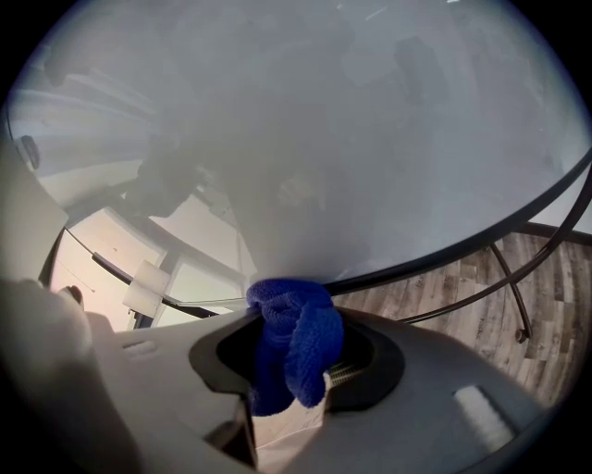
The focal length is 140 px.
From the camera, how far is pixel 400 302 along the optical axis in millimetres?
650

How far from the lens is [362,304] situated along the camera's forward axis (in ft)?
2.600

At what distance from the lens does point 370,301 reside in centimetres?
77.1

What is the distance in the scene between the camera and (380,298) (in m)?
0.741

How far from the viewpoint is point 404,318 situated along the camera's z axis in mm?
587
